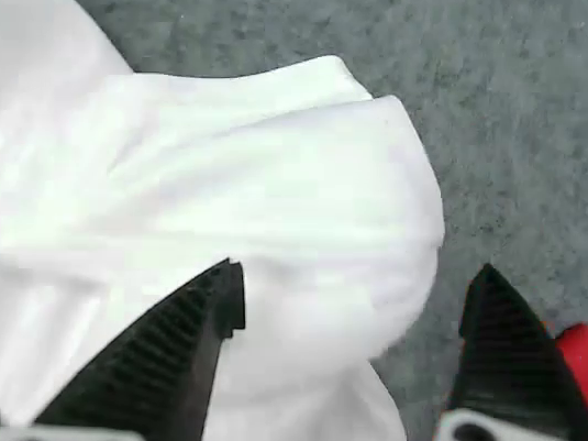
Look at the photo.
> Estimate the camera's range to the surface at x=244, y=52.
roughly 18.3 cm
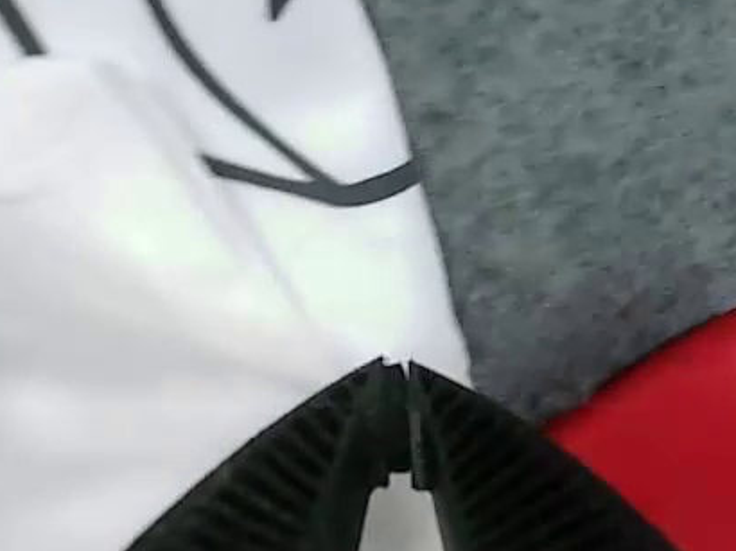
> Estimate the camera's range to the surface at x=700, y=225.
roughly 17.7 cm
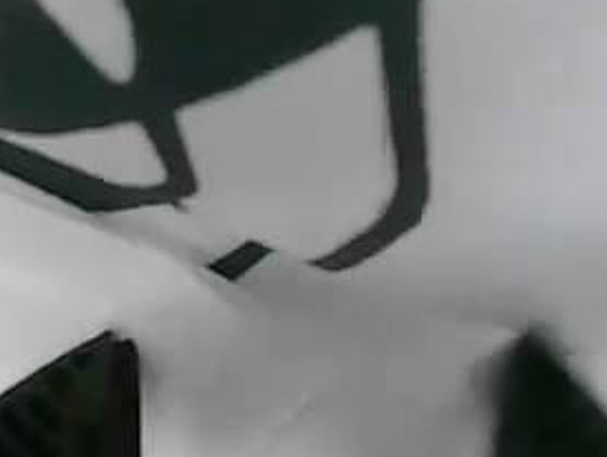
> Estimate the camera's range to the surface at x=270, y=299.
roughly 12.7 cm
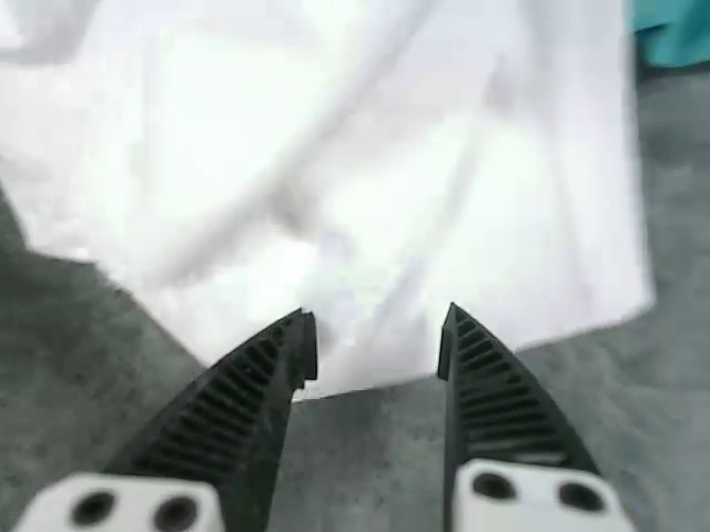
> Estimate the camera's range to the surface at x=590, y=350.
roughly 14.5 cm
